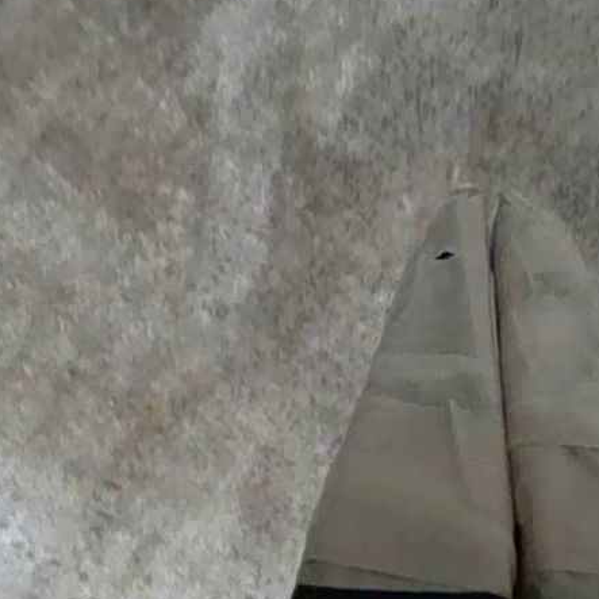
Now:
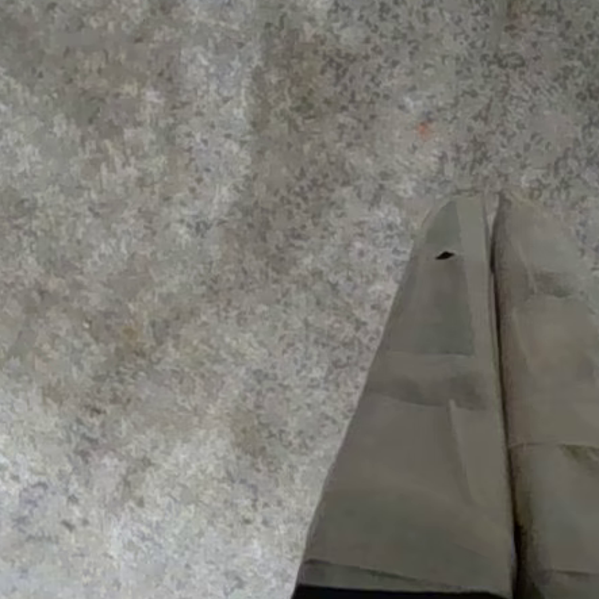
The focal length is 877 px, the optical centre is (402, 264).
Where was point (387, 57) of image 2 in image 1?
[388, 162]
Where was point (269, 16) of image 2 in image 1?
[288, 128]
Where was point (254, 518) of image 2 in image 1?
[257, 596]
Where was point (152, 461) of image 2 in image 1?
[162, 537]
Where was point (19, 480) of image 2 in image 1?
[34, 558]
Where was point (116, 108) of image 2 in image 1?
[152, 205]
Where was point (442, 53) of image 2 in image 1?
[435, 159]
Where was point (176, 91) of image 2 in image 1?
[205, 190]
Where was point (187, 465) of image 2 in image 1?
[195, 541]
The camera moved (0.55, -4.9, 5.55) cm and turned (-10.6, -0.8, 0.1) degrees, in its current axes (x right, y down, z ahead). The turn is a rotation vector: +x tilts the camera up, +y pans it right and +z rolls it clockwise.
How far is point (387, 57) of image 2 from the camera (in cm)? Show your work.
Match in image 1: (388, 162)
Lens distortion: small
With the camera's turn undone = (388, 162) rotated by (10.6, 0.8, -0.1) degrees = (400, -8)
Shift in y = -8 - 57 = -65 px
Pixels from centre = -8 - 264 = -272 px
Depth = (focal length * move down - pixels from centre * move ahead) / shift = (877 * (-4.9) - (-272) * 5.55) / (-65) = (-4297.3 - (-1509.6)) / (-65) = -2787.7 / (-65) = 42.9 cm
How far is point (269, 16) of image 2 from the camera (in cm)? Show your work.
Match in image 1: (288, 128)
Lens distortion: small
With the camera's turn undone = (288, 128) rotated by (10.6, 0.8, -0.1) degrees = (295, -44)
Shift in y = -44 - 16 = -60 px
Pixels from centre = -44 - 264 = -308 px
Depth = (focal length * move down - pixels from centre * move ahead) / shift = (877 * (-4.9) - (-308) * 5.55) / (-60) = (-4297.3 - (-1709.4)) / (-60) = -2587.9 / (-60) = 43.1 cm
